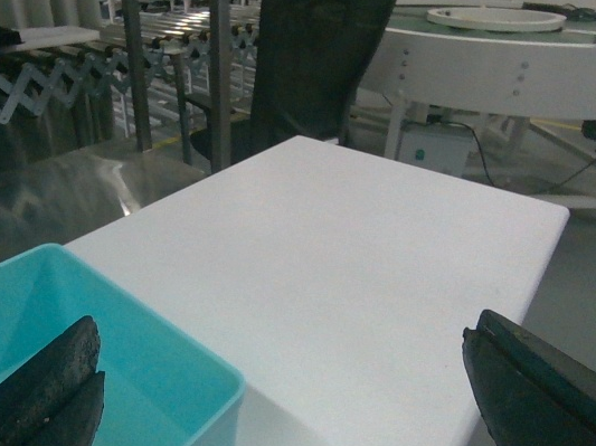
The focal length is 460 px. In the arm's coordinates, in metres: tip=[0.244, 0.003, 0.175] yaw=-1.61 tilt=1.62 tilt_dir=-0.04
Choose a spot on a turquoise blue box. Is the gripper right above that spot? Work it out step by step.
Turquoise blue box: at (174, 357)
Spot straight below the gripper: below the picture
Error right in the picture ~ -0.060 m
Error up in the picture ~ 0.155 m
Picture right, in the arm's axes = (cos(yaw), sin(yaw)) = (cos(-1.61), sin(-1.61)) = (-0.039, -0.999)
Picture up, in the arm's axes = (-sin(yaw), cos(yaw)) = (0.999, -0.039)
Move = error right * picture right + error up * picture up = -0.060 * (-0.039, -0.999) + 0.155 * (0.999, -0.039) = (0.157, 0.054) m
Goal = tip + move = (0.244, 0.003) + (0.157, 0.054) = (0.401, 0.057) m
Length of the move = sqrt(0.157**2 + 0.054**2) = 0.166 m
Lined up (within 0.02 m)? 0.166 >= 0.02, so no
